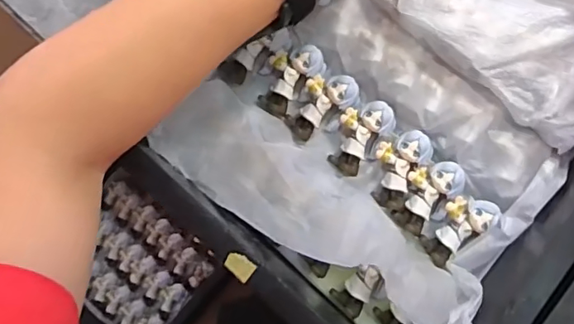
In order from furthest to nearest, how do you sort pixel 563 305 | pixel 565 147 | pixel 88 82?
pixel 565 147 > pixel 563 305 > pixel 88 82

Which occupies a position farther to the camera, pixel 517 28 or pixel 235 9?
pixel 517 28

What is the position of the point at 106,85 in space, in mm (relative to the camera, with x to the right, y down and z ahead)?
(-90, -39, 262)

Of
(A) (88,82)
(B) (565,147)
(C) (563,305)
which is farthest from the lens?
(B) (565,147)

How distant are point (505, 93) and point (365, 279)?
17.1cm

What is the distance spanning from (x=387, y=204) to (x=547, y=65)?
16.0 cm

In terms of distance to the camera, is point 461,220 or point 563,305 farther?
point 461,220

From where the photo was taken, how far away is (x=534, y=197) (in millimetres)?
360

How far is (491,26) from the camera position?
375mm

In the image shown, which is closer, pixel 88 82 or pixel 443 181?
pixel 88 82

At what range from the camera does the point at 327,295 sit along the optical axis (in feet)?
1.283

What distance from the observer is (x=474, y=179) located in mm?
396

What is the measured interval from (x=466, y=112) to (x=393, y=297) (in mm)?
150

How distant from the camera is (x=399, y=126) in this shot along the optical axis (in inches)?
16.02

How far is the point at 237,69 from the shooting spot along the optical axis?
41.6 centimetres

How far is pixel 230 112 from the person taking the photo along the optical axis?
40.0cm

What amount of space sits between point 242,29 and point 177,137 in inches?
5.00

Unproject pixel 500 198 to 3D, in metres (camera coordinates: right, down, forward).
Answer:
(0.161, 0.027, 0.381)

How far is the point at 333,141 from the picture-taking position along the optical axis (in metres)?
0.417

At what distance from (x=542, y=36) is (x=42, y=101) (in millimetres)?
333

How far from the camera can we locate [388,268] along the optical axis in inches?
13.38

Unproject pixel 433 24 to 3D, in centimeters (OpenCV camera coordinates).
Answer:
(11.0, -10.3, 37.0)

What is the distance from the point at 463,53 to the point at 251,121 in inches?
6.59
